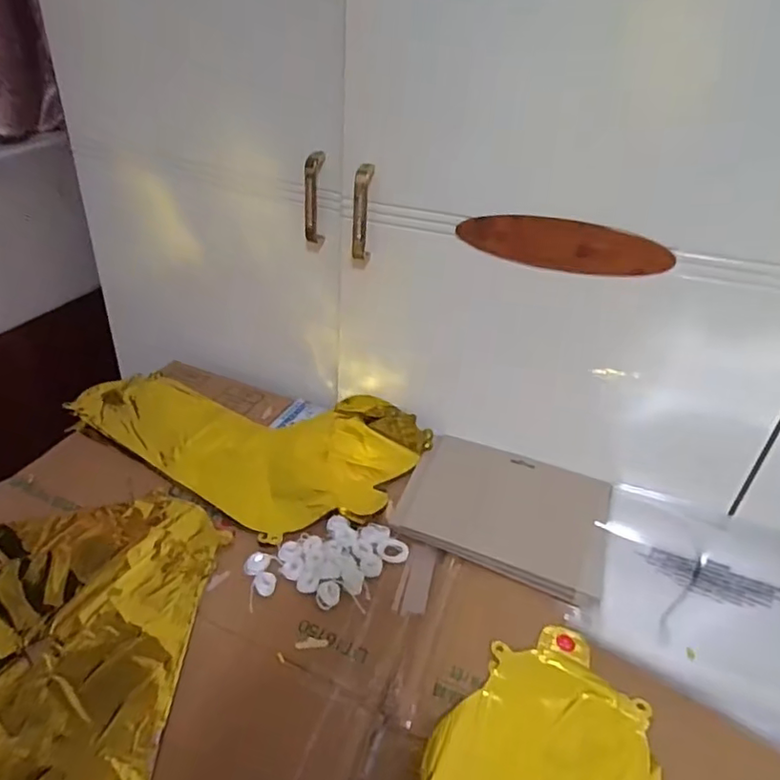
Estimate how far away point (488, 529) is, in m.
0.611
